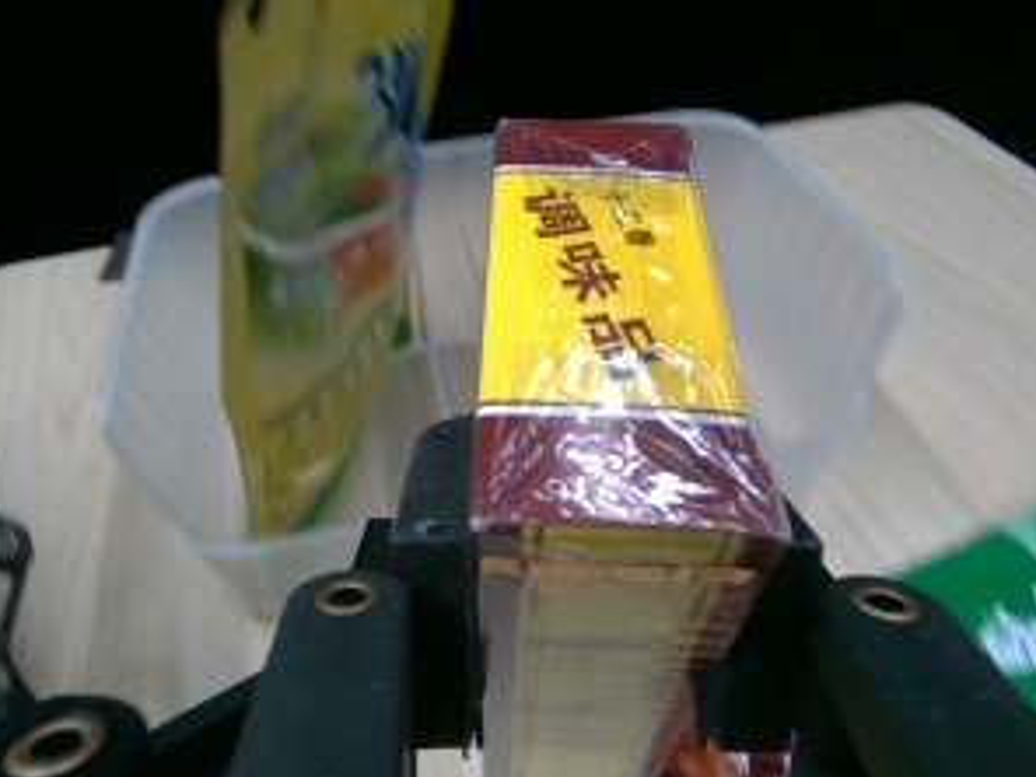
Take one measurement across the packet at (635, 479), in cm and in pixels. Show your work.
True span ≈ 2.5 cm
Edges: (474, 479), (771, 479)
Span in the image = 771 - 474 = 297 px
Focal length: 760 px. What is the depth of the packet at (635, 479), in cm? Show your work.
Depth = focal length × true span / span in the image = 760 × 2.5 / 297 = 6.4 cm
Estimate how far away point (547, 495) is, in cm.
6.2
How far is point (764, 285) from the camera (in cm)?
30.1
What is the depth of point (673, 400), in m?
0.069
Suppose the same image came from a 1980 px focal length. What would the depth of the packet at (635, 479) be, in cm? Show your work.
Depth = focal length × true span / span in the image = 1980 × 2.5 / 297 = 16.7 cm
